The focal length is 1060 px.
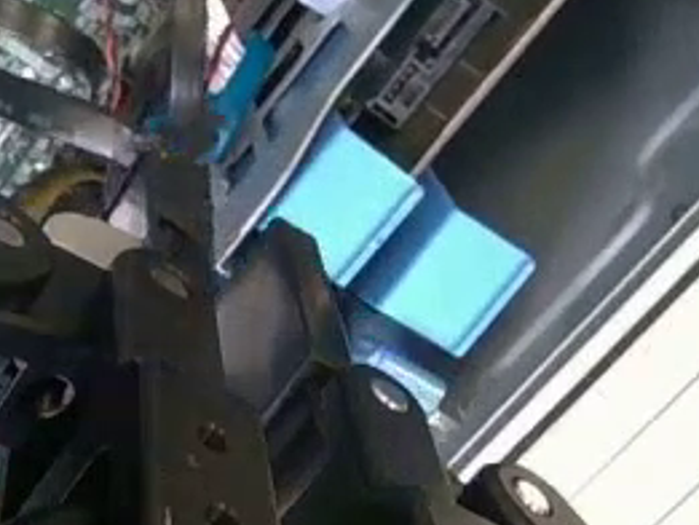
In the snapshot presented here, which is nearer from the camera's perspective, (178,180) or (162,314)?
(162,314)

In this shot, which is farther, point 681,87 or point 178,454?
point 681,87

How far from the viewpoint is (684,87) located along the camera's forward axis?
25.2 centimetres

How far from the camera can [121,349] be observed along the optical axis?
3.90 inches

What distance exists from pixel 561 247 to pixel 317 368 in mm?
137

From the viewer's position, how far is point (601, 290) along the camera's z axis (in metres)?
0.229

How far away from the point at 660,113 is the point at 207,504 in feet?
0.645

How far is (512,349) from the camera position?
24.1cm

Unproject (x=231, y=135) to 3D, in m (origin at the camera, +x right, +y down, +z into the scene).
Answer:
(-0.029, -0.031, 0.258)

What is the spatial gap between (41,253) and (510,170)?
0.200 m

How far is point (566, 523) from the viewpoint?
0.388 ft

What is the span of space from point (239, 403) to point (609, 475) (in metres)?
0.377

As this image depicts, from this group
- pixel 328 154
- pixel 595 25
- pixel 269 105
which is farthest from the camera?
pixel 595 25

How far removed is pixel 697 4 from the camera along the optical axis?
0.267 m

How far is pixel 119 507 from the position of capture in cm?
8.3

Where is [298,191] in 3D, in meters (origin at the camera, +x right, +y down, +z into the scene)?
(-0.010, -0.014, 0.209)

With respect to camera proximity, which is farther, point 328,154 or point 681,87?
point 681,87

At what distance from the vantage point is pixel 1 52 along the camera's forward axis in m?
0.317

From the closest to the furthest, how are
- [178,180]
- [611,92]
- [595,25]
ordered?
[178,180] < [611,92] < [595,25]

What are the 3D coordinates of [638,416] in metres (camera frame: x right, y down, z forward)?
(0.112, 0.061, 0.440)

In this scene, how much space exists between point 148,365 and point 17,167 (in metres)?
0.257

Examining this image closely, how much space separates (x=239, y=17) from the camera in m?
0.272

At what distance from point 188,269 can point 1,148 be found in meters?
0.231
